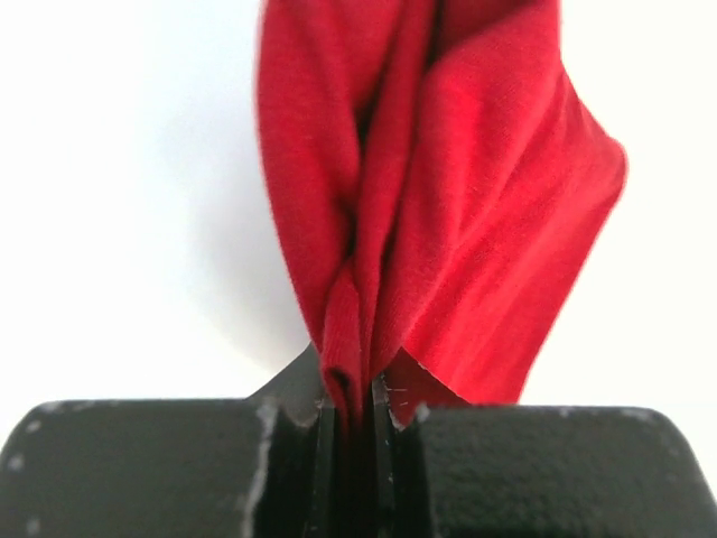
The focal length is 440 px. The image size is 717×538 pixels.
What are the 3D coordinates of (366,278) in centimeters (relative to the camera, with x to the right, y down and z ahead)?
(0.1, 0.3, 10.2)

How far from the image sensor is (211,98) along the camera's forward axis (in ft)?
0.70

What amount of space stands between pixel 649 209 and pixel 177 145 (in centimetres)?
29.5

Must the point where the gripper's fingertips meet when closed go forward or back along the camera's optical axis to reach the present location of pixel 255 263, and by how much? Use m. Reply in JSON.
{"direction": "forward", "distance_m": 0.088}

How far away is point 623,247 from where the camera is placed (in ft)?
0.96

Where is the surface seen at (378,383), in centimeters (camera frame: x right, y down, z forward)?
(0.3, 2.4, 8.8)

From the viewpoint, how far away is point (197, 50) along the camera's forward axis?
0.683 ft

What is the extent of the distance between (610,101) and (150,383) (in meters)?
0.32

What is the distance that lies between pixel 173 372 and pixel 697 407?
394 millimetres

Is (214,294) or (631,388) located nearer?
(214,294)

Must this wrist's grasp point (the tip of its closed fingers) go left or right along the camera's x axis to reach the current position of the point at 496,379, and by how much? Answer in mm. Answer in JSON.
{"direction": "right", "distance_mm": 80}

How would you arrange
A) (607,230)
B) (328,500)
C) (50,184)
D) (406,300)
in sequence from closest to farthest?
(328,500) → (406,300) → (50,184) → (607,230)

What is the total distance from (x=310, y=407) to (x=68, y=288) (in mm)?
198

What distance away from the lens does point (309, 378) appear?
0.09m

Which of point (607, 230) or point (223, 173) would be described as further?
point (607, 230)

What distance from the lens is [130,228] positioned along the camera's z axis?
0.22 metres

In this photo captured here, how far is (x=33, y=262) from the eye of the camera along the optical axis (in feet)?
0.69

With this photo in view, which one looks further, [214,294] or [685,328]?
[685,328]

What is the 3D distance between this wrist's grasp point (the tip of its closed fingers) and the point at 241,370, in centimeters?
12.8

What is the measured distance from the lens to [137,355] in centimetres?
23.3

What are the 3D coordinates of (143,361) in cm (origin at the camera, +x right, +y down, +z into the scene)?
(-11.7, 5.3, 23.4)

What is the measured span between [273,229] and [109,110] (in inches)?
3.67

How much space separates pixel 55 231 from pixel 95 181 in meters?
0.03

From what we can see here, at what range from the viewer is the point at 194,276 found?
0.757 ft

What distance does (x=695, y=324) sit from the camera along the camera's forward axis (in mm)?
328

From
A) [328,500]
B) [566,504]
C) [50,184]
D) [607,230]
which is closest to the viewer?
[566,504]

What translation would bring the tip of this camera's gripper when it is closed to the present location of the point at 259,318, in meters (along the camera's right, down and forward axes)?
(-0.055, 0.013, 0.096)
